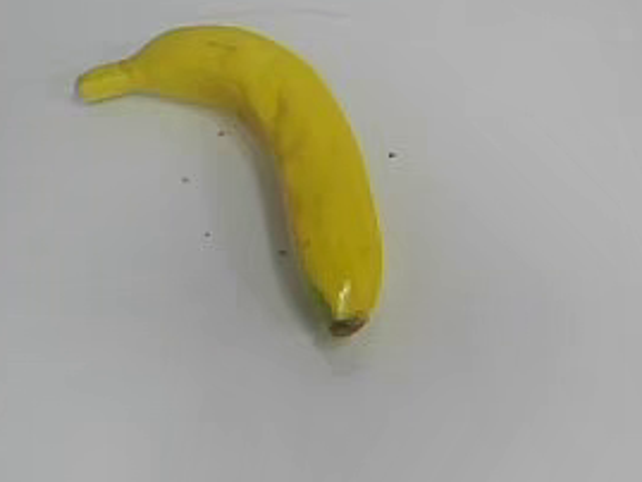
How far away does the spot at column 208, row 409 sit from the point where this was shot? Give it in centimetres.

42.9 centimetres.

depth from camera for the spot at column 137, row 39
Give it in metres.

I'd estimate 0.570 metres.

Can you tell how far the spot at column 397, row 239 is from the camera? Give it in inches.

Somewhere near 18.7 inches.

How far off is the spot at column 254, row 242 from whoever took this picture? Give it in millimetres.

It's 480 millimetres away.

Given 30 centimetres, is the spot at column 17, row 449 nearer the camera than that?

nope

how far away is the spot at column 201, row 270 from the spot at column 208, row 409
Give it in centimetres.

Straight line: 6.4 centimetres.

